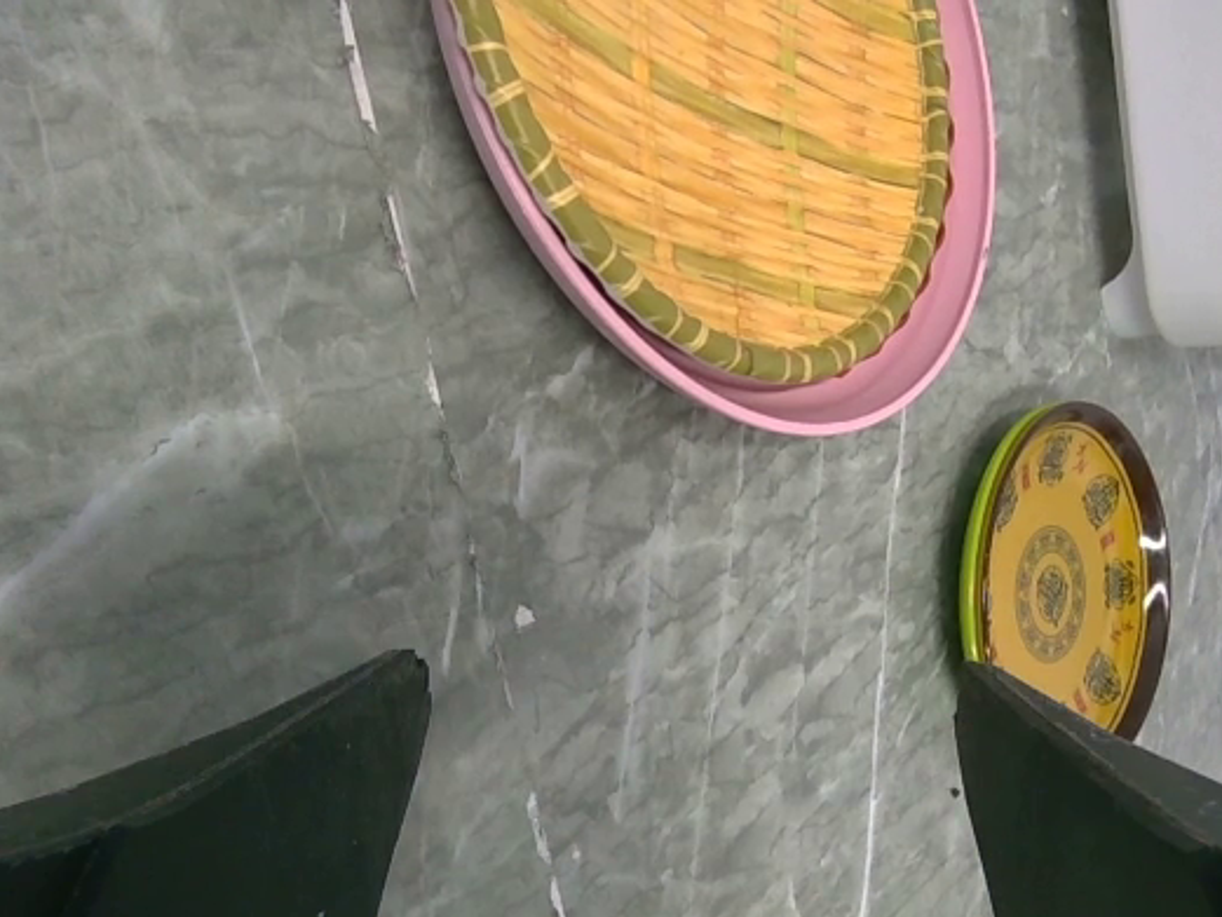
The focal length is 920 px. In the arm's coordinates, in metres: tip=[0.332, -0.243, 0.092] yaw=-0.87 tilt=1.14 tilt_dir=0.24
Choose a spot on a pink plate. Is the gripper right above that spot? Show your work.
Pink plate: pixel (857, 399)
Where the gripper would land: (459, 661)
Gap right in the image ≈ 0.105 m
Gap up in the image ≈ 0.073 m
Image right, in the arm's axes = (cos(yaw), sin(yaw)) = (cos(-0.87), sin(-0.87)) = (0.645, -0.764)
Image up, in the arm's axes = (-sin(yaw), cos(yaw)) = (0.764, 0.645)
Move = gap right × image right + gap up × image up = 0.105 × (0.645, -0.764) + 0.073 × (0.764, 0.645) = (0.123, -0.033) m
Target = tip + move = (0.332, -0.243) + (0.123, -0.033) = (0.455, -0.276) m
Distance to move = √(0.123² + (-0.033)²) = 0.127 m
Lined up (within 0.02 m)? 0.127 ≥ 0.02, so no
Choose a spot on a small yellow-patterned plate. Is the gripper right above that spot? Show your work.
Small yellow-patterned plate: pixel (1066, 580)
Where the gripper would land: (459, 661)
Gap right in the image ≈ 0.265 m
Gap up in the image ≈ 0.029 m
Image right, in the arm's axes = (cos(yaw), sin(yaw)) = (cos(-0.87), sin(-0.87)) = (0.645, -0.764)
Image up, in the arm's axes = (-sin(yaw), cos(yaw)) = (0.764, 0.645)
Move = gap right × image right + gap up × image up = 0.265 × (0.645, -0.764) + 0.029 × (0.764, 0.645) = (0.193, -0.184) m
Target = tip + move = (0.332, -0.243) + (0.193, -0.184) = (0.525, -0.427) m
Distance to move = √(0.193² + (-0.184)²) = 0.267 m
Lined up (within 0.02 m)? 0.267 ≥ 0.02, so no
